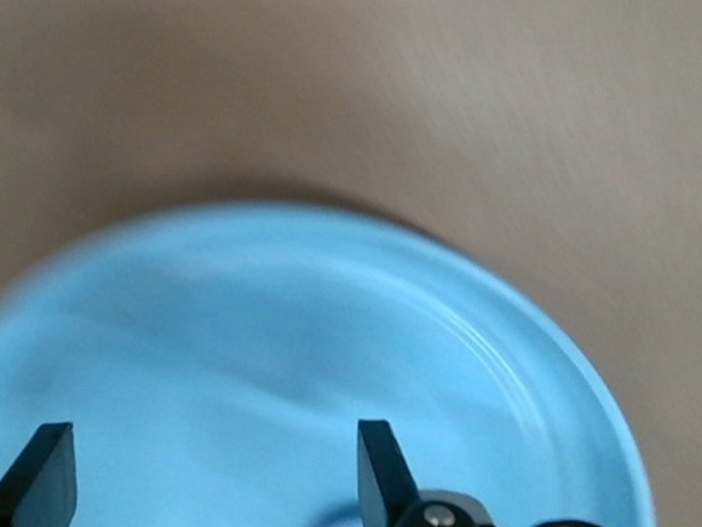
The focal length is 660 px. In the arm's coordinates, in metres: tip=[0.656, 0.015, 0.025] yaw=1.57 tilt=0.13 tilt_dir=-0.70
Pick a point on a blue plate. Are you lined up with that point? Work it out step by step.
Blue plate: pixel (271, 307)
Where the gripper would land: (225, 402)
Offset right in the image ≈ 0.013 m
Offset up in the image ≈ 0.029 m
Image right, in the arm's axes = (cos(yaw), sin(yaw)) = (cos(1.57), sin(1.57)) = (0.001, 1.000)
Image up, in the arm's axes = (-sin(yaw), cos(yaw)) = (-1.000, 0.001)
Move = offset right * image right + offset up * image up = 0.013 * (0.001, 1.000) + 0.029 * (-1.000, 0.001) = (-0.029, 0.013) m
New position = tip + move = (0.656, 0.015) + (-0.029, 0.013) = (0.627, 0.028) m
Length of the move = sqrt((-0.029)^2 + 0.013^2) = 0.032 m
Lined up (within 0.02 m)? 0.032 >= 0.02, so no
